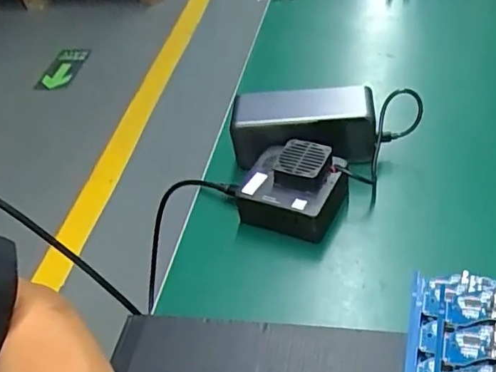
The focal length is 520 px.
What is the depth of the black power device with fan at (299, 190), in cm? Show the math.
Opposite edges: (247, 173), (344, 200)
True size ≈ 8.8 cm
Apparent size = √((344 - 247)² + (200 - 173)²) = 101 px
Depth = focal length · true size / apparent size = 520 · 8.8 / 101 = 45.3 cm
